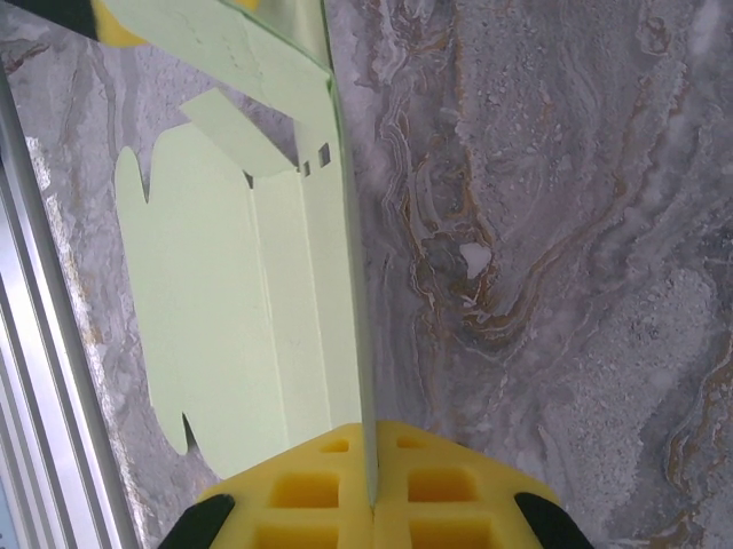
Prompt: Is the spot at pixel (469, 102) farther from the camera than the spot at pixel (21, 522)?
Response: No

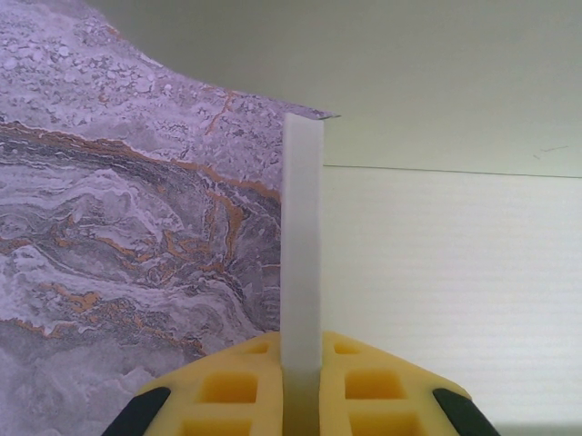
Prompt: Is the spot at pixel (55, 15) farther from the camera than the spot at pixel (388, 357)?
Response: Yes

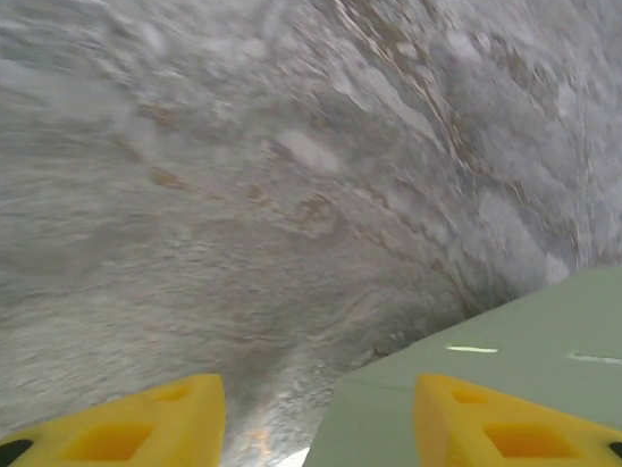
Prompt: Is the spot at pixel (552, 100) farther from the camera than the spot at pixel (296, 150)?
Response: Yes

